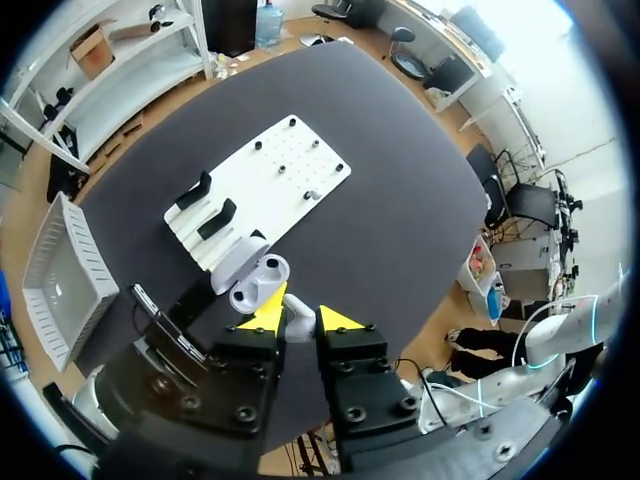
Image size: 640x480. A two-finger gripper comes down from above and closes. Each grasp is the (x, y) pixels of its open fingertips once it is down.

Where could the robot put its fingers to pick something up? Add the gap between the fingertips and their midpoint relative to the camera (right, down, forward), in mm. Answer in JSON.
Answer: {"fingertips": [[211, 212], [228, 232]], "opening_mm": 43, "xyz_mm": [-131, -16, 299]}

